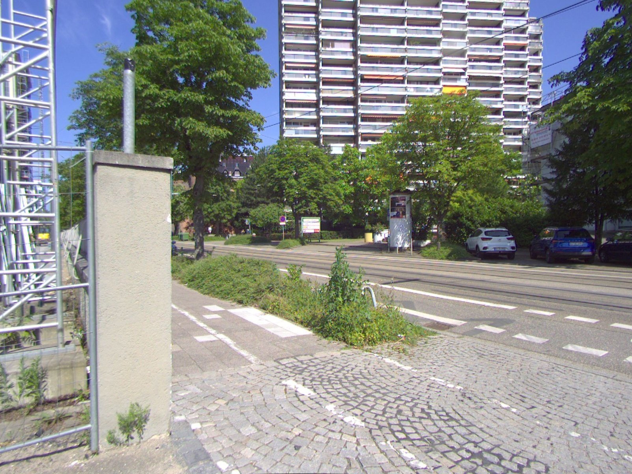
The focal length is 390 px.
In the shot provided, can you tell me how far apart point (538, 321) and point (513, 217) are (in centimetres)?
2136

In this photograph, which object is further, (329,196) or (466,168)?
(329,196)

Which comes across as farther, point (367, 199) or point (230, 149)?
point (367, 199)

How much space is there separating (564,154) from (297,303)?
21.5m

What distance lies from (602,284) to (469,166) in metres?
14.1

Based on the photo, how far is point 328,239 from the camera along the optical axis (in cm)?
4165

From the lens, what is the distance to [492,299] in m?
8.68

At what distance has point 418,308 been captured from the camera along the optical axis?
26.9 ft

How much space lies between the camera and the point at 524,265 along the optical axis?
15916 millimetres

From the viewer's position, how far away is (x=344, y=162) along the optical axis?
49541mm

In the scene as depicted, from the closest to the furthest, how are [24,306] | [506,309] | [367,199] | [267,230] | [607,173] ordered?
[24,306], [506,309], [607,173], [367,199], [267,230]

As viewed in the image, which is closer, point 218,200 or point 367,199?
point 367,199

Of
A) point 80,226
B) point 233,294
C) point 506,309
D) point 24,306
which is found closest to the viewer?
point 80,226

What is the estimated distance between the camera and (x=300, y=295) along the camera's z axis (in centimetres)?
781

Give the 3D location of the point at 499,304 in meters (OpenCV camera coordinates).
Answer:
(3.81, 1.36, 8.20)

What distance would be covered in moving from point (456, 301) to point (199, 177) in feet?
32.9

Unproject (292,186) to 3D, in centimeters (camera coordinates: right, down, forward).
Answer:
(-234, -469, 3753)

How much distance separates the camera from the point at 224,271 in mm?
9974

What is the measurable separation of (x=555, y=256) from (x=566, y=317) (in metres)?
14.4

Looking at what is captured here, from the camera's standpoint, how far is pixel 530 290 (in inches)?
375

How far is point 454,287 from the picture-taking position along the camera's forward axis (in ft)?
33.7

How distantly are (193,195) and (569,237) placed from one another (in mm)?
16020

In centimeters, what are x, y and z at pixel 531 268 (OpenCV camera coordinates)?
(805, 112, 1474)
